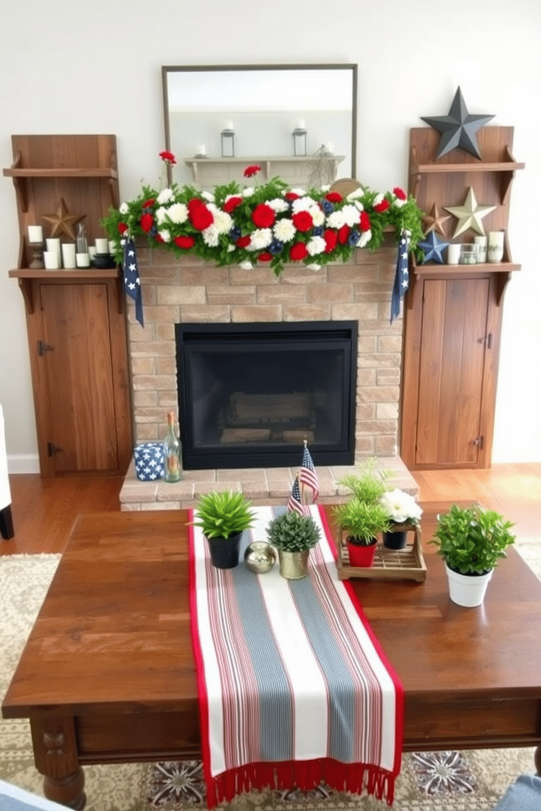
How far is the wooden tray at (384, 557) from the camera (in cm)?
201.0
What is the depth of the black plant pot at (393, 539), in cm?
207.8
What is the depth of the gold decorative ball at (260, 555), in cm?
201.8
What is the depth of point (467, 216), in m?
3.66
